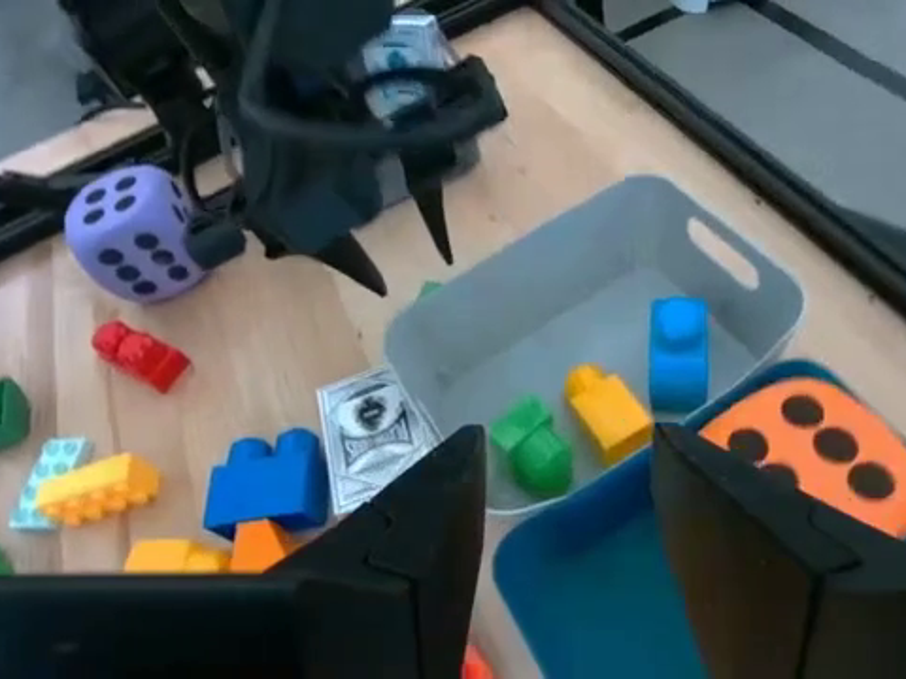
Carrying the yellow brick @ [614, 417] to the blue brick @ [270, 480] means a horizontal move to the left in the frame.
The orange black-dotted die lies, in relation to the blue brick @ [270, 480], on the right side of it in the image.
